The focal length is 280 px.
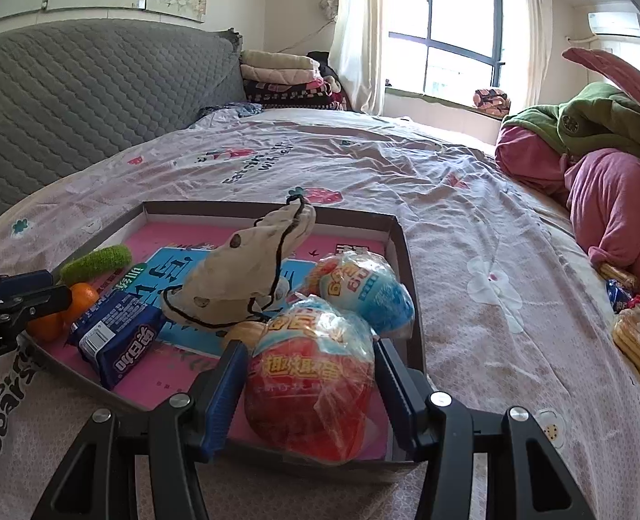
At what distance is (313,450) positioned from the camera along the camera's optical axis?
0.08 metres

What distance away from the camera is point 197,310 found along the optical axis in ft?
0.47

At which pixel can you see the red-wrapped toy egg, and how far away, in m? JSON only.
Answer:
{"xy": [311, 378], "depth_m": 0.085}

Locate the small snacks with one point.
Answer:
(638, 328)

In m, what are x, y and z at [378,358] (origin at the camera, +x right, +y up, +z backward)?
(0.022, -0.037, -0.099)

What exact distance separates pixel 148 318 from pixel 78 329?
0.184 ft

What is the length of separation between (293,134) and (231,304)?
2.153 ft

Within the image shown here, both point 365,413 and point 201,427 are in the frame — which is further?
point 365,413

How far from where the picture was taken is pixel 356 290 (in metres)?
0.14

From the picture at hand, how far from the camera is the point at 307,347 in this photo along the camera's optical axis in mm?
93

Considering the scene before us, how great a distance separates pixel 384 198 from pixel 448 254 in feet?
0.50

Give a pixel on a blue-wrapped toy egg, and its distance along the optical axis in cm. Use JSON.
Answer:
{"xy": [365, 292], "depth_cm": 13.7}

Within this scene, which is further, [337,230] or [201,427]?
[337,230]

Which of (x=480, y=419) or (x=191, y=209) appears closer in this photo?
(x=480, y=419)

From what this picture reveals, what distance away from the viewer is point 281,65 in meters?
1.50

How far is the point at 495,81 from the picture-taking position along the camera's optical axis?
2.37 metres

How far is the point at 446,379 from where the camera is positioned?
0.494ft

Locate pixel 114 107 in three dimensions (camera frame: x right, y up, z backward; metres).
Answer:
(-0.697, 0.540, -0.658)

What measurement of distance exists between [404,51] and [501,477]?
11.948 ft

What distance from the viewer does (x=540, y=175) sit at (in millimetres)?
560
